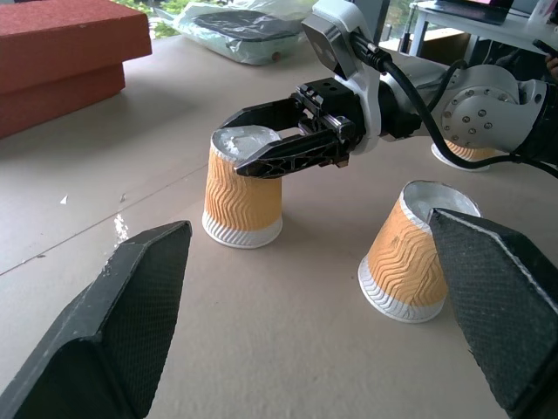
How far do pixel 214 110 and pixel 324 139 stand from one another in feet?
0.905

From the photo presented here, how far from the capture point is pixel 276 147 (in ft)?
0.774

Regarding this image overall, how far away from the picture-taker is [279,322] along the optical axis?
24.2 cm

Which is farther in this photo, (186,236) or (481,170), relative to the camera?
(481,170)

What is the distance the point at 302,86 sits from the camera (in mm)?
265

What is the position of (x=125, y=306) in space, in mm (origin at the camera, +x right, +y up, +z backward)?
(-28, -18, -63)

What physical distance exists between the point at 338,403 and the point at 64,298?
7.90 inches

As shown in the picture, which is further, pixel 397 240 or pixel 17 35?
pixel 17 35

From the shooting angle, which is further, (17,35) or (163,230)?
(17,35)

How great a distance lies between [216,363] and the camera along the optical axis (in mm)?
216

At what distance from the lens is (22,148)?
0.373m

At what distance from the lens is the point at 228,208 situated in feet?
0.907

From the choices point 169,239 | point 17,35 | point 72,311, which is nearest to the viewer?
point 72,311

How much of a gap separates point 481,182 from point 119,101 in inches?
18.58

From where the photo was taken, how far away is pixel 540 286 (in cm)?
6.0

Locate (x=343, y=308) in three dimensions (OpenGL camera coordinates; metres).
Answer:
(0.047, -0.073, -0.255)

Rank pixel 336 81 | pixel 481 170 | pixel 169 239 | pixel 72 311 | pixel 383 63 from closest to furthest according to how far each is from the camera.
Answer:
pixel 72 311 < pixel 169 239 < pixel 383 63 < pixel 336 81 < pixel 481 170

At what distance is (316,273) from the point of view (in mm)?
277

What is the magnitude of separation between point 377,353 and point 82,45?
0.431 metres

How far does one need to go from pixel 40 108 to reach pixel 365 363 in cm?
42.8

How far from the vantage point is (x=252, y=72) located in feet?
1.931

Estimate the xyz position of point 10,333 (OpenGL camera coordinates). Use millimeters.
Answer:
(-175, -81, -220)

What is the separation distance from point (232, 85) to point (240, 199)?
0.334m
